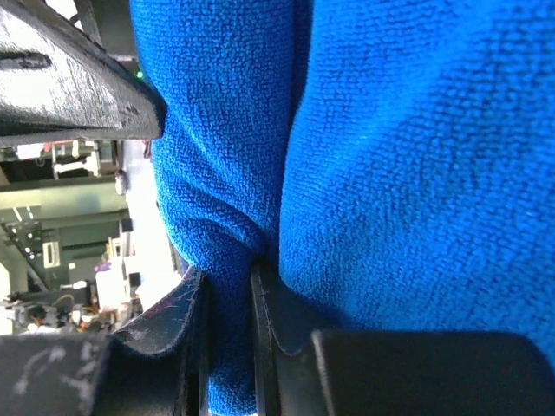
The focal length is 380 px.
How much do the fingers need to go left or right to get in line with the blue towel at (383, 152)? 3.4 cm right
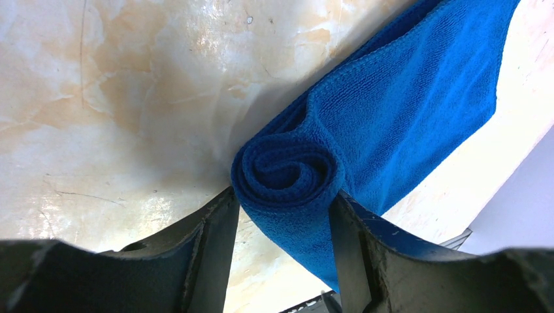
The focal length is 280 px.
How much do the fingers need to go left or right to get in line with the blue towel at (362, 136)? 4.7 cm right
